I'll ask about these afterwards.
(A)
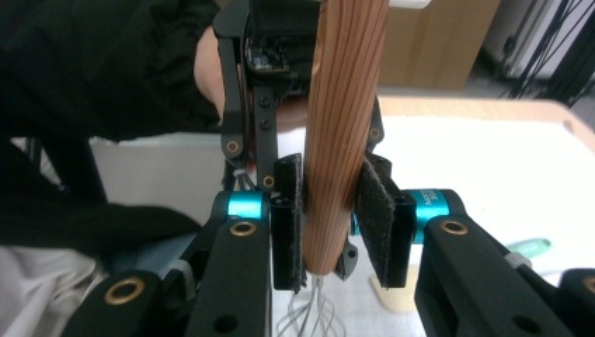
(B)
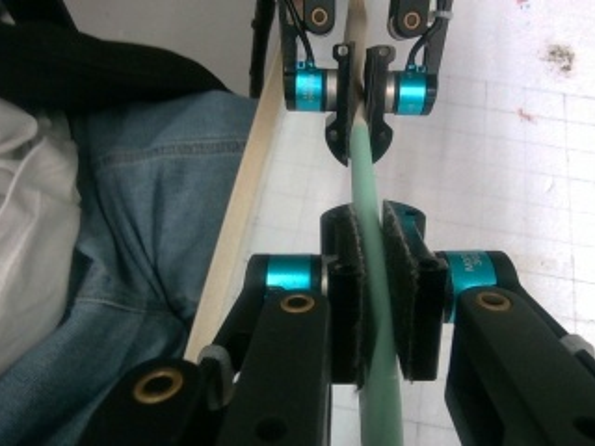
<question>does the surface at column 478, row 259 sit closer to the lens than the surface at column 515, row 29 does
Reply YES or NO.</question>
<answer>YES</answer>
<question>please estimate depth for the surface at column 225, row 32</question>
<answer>The distance between the lens and the surface at column 225, row 32 is 1149 mm.</answer>
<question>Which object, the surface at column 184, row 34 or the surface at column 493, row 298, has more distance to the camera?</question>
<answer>Of the two, the surface at column 184, row 34 and the surface at column 493, row 298, the farther is the surface at column 184, row 34.</answer>
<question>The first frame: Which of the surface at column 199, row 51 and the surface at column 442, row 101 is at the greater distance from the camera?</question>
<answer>In terms of distance to the camera, between the surface at column 199, row 51 and the surface at column 442, row 101 the larger belongs to the surface at column 442, row 101.</answer>
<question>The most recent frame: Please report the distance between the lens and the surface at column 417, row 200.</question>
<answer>In camera coordinates, the surface at column 417, row 200 has a depth of 215 mm.</answer>
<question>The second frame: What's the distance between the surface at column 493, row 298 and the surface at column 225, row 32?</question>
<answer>The segment joining the surface at column 493, row 298 and the surface at column 225, row 32 has a length of 1236 mm.</answer>
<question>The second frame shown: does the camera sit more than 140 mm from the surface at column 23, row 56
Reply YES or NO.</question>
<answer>YES</answer>
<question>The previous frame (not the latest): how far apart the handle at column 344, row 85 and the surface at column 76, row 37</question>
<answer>distance from the handle at column 344, row 85 to the surface at column 76, row 37 is roughly 275 mm</answer>
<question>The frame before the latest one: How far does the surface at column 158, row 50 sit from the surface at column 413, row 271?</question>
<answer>The surface at column 158, row 50 lies at a distance from the surface at column 413, row 271 of about 310 mm.</answer>
